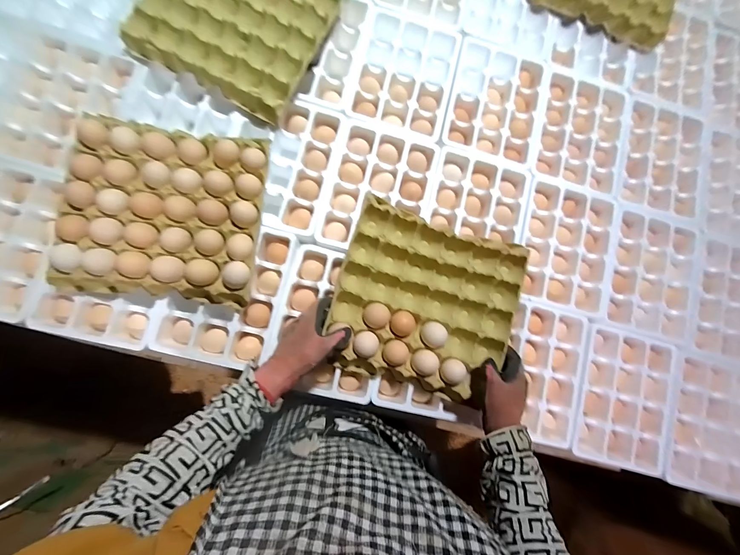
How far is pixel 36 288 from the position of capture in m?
0.507

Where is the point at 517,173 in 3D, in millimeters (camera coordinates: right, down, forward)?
(290, -205, 617)

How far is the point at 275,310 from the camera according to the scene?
52.7 cm

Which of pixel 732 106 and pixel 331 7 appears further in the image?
pixel 732 106

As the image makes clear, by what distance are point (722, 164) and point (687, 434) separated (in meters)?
0.565

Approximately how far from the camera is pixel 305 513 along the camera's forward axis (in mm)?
235

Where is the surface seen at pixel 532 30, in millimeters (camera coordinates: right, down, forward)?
(333, -506, 642)

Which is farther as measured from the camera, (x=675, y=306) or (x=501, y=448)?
(x=675, y=306)

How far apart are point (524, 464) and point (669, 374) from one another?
43.3 centimetres

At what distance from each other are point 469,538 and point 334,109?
24.99 inches

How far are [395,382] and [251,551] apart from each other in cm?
36.9

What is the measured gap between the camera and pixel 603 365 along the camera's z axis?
60.0 centimetres

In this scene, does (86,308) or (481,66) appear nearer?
(86,308)

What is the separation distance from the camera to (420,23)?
0.619 metres

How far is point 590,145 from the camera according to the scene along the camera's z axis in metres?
0.629

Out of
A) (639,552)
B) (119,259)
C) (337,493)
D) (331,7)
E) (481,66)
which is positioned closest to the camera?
(337,493)

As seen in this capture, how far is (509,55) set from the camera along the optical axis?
24.90 inches

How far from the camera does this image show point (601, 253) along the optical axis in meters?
0.613

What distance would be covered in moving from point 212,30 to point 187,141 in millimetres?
208

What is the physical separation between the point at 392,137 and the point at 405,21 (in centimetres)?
24.5

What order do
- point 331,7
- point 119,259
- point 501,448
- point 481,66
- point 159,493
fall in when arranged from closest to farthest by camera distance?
point 159,493, point 501,448, point 119,259, point 331,7, point 481,66

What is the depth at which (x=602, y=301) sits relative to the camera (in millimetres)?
596

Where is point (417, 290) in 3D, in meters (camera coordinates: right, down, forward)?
(0.080, 0.022, 0.531)
